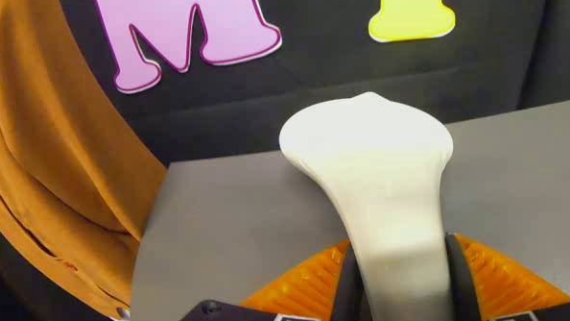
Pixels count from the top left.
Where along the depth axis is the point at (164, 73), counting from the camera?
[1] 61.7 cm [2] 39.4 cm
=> 1
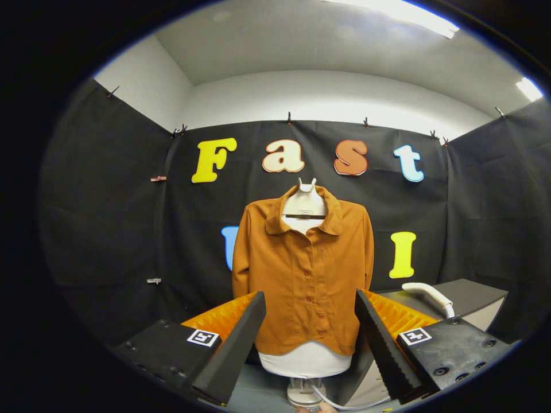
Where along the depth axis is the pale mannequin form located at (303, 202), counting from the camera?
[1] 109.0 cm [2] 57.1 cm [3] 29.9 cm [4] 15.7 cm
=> 2
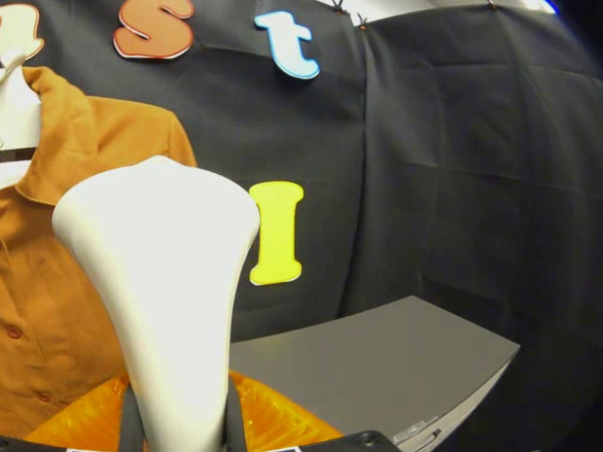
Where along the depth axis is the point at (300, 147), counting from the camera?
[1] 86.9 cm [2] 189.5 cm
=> 1
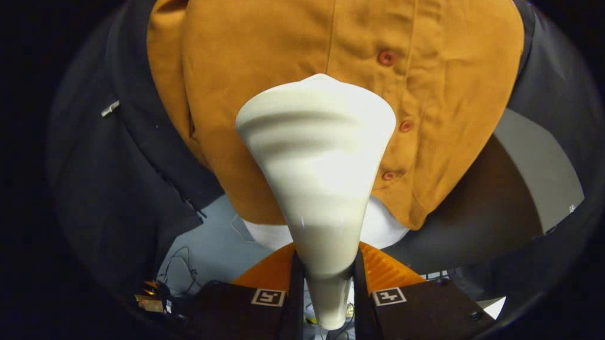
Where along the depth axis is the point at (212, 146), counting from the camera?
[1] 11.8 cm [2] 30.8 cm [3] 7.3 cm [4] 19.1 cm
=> 4
